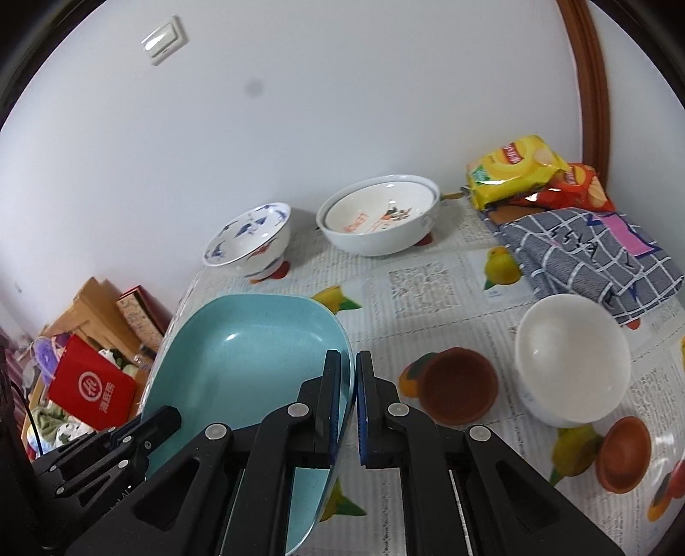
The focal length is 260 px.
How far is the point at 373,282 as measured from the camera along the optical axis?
0.350 m

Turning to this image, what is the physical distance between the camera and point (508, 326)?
24.7 centimetres

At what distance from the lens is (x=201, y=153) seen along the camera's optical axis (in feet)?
1.353

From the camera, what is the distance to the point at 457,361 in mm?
221

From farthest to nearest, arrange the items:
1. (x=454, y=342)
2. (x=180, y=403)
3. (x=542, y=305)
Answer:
(x=454, y=342), (x=542, y=305), (x=180, y=403)

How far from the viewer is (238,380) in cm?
15.7

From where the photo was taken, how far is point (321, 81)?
1.110 ft

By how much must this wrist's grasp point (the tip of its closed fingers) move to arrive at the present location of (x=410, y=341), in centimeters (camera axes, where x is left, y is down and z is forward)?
(-6.7, 1.8, 14.9)

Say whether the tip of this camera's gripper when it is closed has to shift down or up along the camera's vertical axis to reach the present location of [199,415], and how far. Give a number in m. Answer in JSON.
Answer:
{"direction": "down", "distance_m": 0.049}

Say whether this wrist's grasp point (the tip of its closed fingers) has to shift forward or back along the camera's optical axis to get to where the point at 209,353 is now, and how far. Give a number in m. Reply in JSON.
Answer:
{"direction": "forward", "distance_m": 0.039}

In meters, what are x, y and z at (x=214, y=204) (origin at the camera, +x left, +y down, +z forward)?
(0.287, -0.186, 0.490)

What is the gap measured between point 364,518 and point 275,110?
0.570 m

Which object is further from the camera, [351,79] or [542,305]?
[351,79]

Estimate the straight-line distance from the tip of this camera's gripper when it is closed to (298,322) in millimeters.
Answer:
45

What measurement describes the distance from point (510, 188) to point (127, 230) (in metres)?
0.868

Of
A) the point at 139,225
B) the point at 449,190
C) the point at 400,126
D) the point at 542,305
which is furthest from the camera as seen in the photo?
the point at 139,225

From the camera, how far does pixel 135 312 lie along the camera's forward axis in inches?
25.07

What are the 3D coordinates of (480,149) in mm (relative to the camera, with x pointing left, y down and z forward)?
(-255, -276, 409)

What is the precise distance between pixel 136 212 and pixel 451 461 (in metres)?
0.745

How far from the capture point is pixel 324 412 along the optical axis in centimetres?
7.8

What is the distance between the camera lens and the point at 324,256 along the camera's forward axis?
0.440 m

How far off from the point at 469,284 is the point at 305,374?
0.809ft

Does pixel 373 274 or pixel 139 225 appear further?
pixel 139 225

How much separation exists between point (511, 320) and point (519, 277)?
73 mm

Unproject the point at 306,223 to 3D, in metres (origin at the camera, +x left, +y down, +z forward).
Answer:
(0.086, -0.140, 0.527)

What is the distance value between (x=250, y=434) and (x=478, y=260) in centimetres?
33.3

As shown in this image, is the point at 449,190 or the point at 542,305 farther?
the point at 449,190
